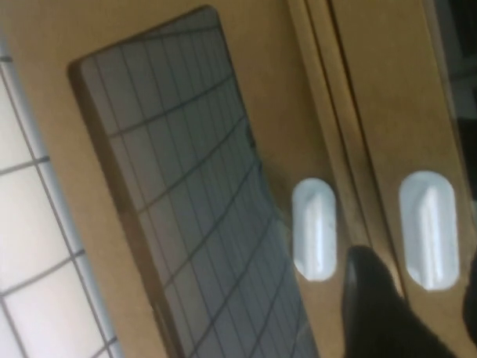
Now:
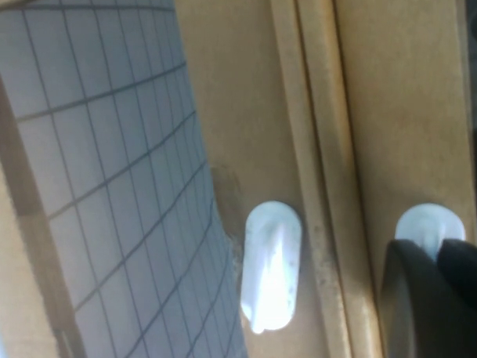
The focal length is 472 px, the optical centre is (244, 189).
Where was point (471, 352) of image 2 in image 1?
on the gripper
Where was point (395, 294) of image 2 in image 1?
on the gripper
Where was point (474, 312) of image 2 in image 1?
on the gripper
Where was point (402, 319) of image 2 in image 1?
on the gripper
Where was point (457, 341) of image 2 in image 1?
on the gripper
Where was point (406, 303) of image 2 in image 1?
on the gripper
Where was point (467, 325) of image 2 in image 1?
on the gripper
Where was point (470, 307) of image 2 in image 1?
on the gripper
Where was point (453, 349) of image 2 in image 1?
on the gripper
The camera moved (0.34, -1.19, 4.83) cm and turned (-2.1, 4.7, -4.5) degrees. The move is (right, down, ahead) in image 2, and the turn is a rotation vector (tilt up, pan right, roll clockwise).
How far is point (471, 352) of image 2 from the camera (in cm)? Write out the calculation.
In image 1: it moves with the camera, so can't triangulate
Depth ≈ 6.8 cm
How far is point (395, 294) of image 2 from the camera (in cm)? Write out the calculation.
In image 1: it moves with the camera, so can't triangulate
Depth ≈ 11.0 cm
